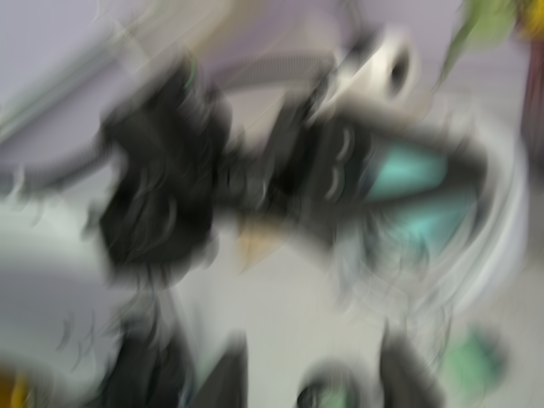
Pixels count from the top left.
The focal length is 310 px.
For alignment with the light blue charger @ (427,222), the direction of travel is right.
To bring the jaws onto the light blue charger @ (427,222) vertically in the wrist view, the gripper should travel 0.3 inches up.
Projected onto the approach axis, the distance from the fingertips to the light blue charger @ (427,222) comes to 2.3 inches.
